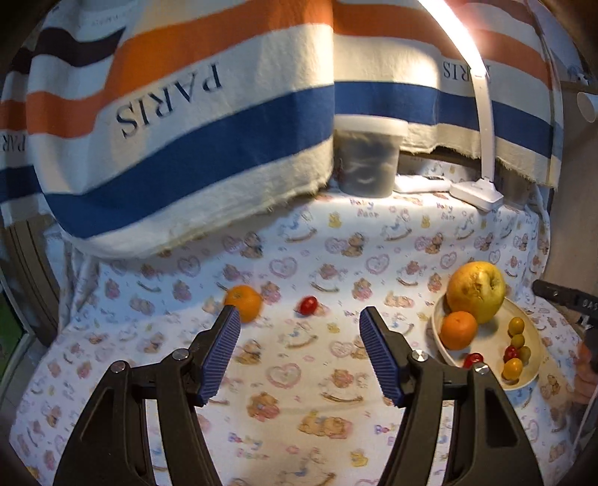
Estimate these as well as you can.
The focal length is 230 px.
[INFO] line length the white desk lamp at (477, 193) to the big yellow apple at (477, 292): 6.8 inches
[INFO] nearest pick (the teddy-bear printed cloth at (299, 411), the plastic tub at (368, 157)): the teddy-bear printed cloth
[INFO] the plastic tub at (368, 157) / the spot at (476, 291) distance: 8.6 inches
